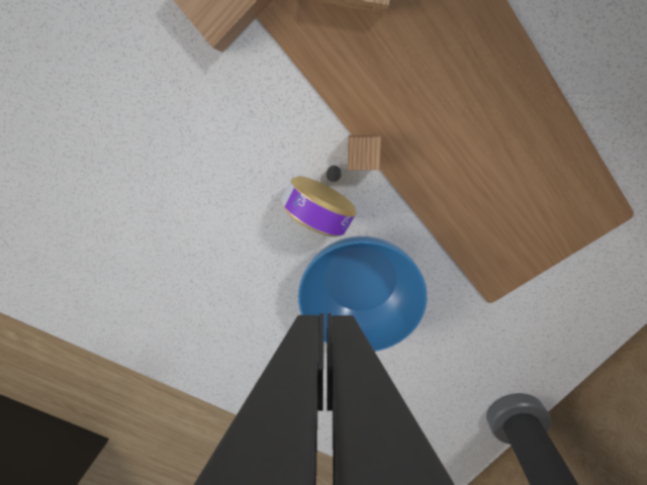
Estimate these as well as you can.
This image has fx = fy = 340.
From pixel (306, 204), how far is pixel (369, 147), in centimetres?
10
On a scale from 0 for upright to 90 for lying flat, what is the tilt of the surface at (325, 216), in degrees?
78
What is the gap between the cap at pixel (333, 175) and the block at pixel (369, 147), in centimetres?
1
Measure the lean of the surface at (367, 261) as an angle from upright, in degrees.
90
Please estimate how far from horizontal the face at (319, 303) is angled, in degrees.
49
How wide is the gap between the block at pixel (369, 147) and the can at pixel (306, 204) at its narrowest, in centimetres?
3
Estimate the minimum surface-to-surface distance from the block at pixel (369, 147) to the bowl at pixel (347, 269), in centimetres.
8
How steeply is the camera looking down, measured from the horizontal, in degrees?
68
